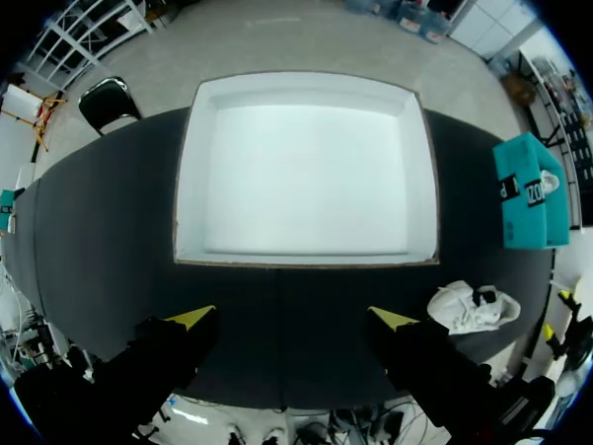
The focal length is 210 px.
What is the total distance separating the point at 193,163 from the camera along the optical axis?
29.1 centimetres

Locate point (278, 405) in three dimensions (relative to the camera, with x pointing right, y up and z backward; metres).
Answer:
(-0.038, -0.406, -0.331)

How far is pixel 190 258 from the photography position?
10.11 inches

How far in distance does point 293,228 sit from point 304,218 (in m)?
0.03

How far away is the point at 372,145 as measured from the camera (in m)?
0.36

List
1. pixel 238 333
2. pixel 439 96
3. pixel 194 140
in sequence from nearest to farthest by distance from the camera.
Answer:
pixel 194 140
pixel 238 333
pixel 439 96

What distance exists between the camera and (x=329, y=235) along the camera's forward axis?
0.35m

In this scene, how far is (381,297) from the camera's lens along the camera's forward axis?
1.136 ft

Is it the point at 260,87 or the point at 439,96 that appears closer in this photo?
the point at 260,87

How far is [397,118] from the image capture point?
0.36 metres

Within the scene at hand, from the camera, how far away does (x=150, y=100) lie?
1170 mm

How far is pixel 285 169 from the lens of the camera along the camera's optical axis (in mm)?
355

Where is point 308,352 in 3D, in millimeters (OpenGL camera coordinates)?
(23, -246, -339)

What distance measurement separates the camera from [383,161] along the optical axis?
0.36m

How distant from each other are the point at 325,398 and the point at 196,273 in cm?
38.2

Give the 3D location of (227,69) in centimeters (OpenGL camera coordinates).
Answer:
(-50.4, 114.8, -118.3)

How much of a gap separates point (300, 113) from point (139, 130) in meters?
0.38

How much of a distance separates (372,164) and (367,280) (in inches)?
8.37

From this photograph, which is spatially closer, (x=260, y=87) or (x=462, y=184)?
(x=260, y=87)

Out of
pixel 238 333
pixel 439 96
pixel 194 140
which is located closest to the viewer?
pixel 194 140

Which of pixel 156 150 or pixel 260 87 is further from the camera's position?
pixel 156 150

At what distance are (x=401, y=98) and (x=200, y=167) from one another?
378 mm

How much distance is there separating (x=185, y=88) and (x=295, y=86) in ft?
4.78
